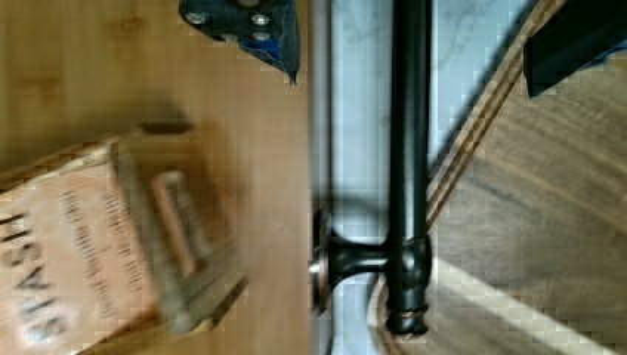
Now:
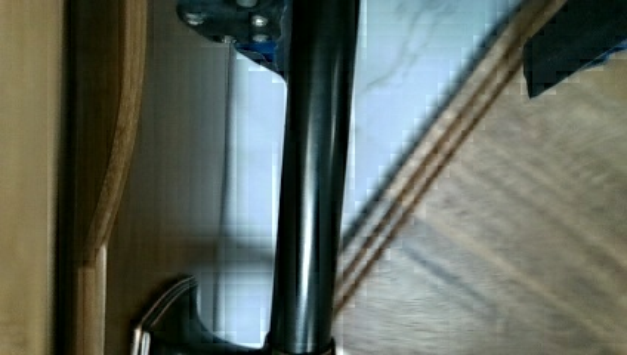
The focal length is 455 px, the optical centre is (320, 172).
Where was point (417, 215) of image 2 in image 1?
[477, 155]
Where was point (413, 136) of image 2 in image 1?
[469, 100]
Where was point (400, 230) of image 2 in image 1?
[466, 167]
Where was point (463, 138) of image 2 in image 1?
[504, 98]
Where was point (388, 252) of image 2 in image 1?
[459, 183]
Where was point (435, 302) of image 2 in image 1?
[496, 214]
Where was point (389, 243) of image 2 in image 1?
[459, 177]
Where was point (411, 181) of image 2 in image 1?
[471, 132]
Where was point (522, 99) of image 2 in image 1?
hidden
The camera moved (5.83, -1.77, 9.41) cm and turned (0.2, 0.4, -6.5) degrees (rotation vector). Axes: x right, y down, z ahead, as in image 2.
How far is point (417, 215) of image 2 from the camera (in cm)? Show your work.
Match in image 1: (477, 155)
Lens distortion: small
With the camera's turn undone = (477, 155) rotated by (-0.2, -0.4, 6.5) degrees = (474, 174)
Parallax in x = 474 - 417 = 57 px
Pixels from centre = 474 - 320 = 154 px
Depth = (focal length * move right - pixels from centre * move ahead) / parallax = (455 * 5.83 - 154 * 9.41) / 57 = (2652.65 - 1449.14) / 57 = 1203.51 / 57 = 21.1 cm
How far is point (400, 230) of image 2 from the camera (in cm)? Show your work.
Match in image 1: (466, 167)
Lens distortion: small
With the camera's turn undone = (466, 167) rotated by (-0.2, -0.4, 6.5) degrees = (462, 185)
Parallax in x = 462 - 400 = 62 px
Pixels from centre = 462 - 320 = 142 px
Depth = (focal length * move right - pixels from centre * move ahead) / parallax = (455 * 5.83 - 142 * 9.41) / 62 = (2652.65 - 1336.22) / 62 = 1316.43 / 62 = 21.2 cm
